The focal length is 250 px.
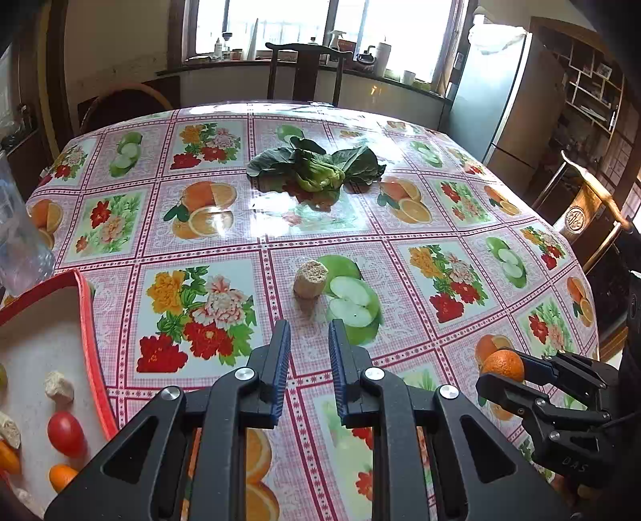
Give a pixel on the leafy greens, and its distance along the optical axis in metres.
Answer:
[316,170], 0.265 metres

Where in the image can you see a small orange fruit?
[62, 477]

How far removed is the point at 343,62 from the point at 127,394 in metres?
1.53

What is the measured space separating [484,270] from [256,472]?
0.31m

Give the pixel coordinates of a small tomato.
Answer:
(64, 433)

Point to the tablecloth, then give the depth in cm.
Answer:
[400, 241], 25.3 cm

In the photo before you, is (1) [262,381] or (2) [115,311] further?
(2) [115,311]

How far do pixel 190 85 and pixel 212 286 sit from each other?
148.5 cm

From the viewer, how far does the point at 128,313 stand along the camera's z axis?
15.8 cm

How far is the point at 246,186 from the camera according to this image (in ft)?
0.89

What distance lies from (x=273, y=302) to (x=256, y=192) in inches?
5.51

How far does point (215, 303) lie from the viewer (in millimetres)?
179

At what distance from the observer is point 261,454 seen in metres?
0.12

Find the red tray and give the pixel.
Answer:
(87,317)

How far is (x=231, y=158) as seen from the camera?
290 millimetres

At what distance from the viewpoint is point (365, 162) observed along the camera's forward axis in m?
0.31

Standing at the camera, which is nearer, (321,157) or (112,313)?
(112,313)

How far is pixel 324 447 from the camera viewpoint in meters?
0.12

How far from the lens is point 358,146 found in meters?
0.35

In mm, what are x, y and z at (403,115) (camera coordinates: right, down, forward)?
(647, -1003, 1373)

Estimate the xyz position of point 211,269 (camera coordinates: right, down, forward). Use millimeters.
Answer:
(-82, 5, 198)
